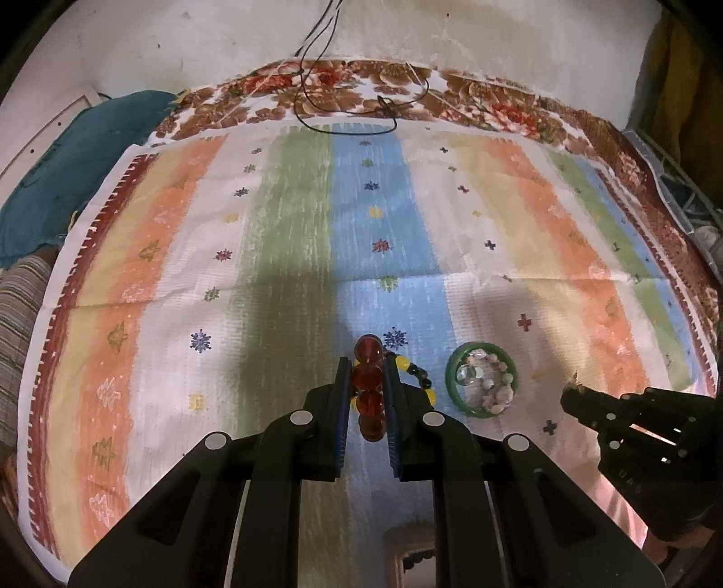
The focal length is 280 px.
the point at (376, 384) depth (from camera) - 12 cm.
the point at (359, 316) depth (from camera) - 27 cm.
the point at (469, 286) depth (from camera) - 29 cm.
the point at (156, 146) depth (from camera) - 46 cm.
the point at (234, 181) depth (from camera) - 37 cm.
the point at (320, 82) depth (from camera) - 58 cm.
